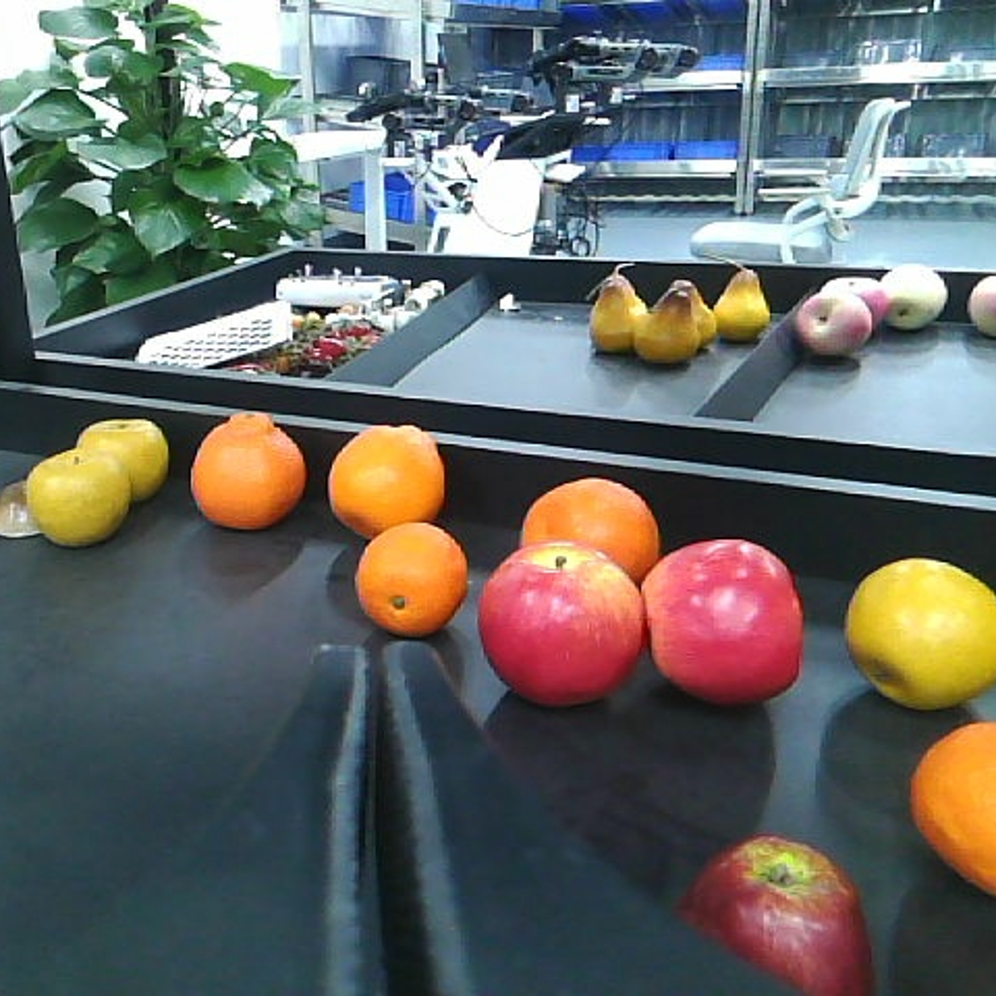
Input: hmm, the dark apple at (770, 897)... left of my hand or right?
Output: Right
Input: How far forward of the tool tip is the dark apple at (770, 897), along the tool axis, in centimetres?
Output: 18.0 cm
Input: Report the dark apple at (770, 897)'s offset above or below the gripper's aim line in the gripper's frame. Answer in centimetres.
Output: Down: 19.9 cm
